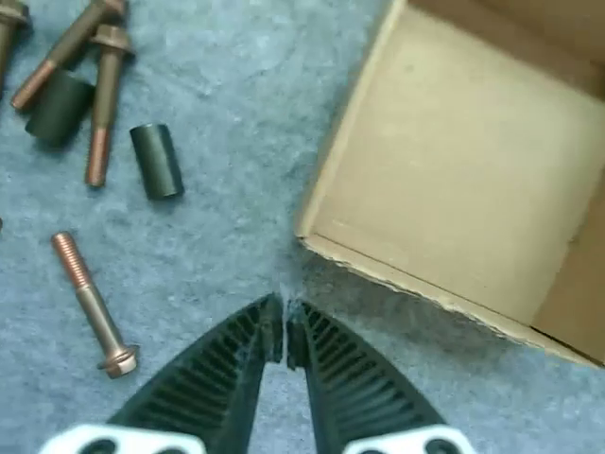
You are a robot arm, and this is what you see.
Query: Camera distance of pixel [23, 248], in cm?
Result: Its depth is about 20.8 cm.
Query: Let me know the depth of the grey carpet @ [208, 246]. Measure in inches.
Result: It's about 8.6 in away.
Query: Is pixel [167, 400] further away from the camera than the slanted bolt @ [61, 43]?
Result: No.
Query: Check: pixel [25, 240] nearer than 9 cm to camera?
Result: No.
